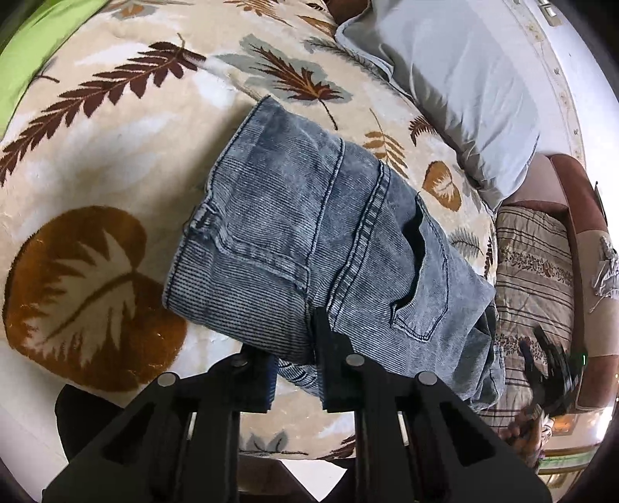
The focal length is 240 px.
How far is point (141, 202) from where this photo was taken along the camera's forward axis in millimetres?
119

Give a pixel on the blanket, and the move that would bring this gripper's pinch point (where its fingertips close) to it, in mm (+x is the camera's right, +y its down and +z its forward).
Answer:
(116, 163), offset (-114, -92, -20)

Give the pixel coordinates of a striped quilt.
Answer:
(534, 263)

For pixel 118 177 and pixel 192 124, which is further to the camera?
pixel 192 124

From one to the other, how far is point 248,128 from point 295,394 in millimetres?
185

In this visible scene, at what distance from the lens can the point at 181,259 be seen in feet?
0.292

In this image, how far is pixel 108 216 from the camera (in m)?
0.105

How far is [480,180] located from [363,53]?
0.424 meters

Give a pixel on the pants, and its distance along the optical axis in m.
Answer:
[310, 240], 0.136 m

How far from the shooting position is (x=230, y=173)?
0.388 feet

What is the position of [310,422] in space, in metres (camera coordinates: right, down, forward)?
(0.010, 0.139, 0.160)

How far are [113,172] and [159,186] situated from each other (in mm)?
35

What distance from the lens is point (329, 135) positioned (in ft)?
0.525

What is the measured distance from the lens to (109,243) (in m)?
0.104

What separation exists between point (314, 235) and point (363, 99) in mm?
268

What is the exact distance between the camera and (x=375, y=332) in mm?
156

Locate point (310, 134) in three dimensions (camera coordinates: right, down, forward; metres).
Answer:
(0.009, -0.082, 0.150)

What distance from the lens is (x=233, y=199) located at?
4.57 inches

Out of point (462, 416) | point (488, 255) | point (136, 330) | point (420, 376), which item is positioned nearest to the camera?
point (462, 416)

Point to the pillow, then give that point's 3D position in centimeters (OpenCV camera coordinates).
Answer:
[457, 85], at (32.8, -34.5, 31.4)

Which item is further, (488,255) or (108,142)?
(488,255)
